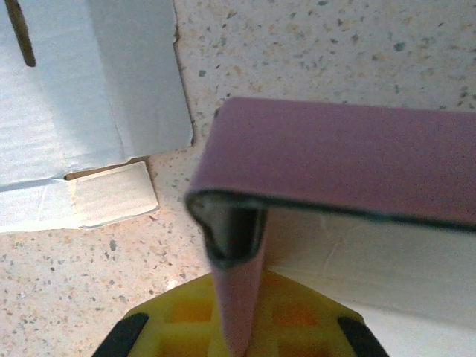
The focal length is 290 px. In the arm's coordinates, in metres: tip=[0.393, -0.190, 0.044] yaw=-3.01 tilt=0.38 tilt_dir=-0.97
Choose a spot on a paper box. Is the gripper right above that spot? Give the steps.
Paper box: at (100, 103)
Spot straight below the gripper: (255, 248)
Gap right in the picture ~ -0.060 m
Gap up in the picture ~ 0.060 m
Picture right, in the arm's axes = (cos(yaw), sin(yaw)) = (cos(-3.01), sin(-3.01)) = (-0.991, -0.131)
Picture up, in the arm's axes = (-sin(yaw), cos(yaw)) = (0.131, -0.991)
Move = gap right * picture right + gap up * picture up = -0.060 * (-0.991, -0.131) + 0.060 * (0.131, -0.991) = (0.067, -0.052) m
Target = tip + move = (0.393, -0.190) + (0.067, -0.052) = (0.460, -0.242) m
Distance to move = sqrt(0.067**2 + (-0.052)**2) = 0.085 m
Lined up (within 0.02 m)? 0.085 >= 0.02, so no
